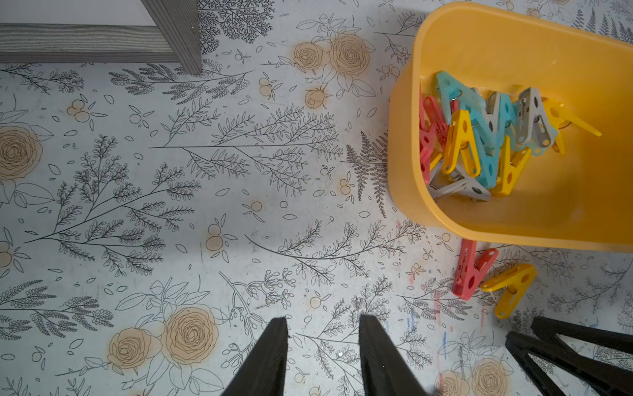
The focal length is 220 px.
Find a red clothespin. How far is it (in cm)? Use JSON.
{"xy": [434, 112], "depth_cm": 20.9}
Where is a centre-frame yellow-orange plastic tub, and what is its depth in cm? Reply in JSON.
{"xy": [568, 207], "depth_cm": 23.1}
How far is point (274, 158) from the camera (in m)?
0.192
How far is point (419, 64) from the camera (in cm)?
14.9
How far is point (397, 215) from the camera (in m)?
0.203
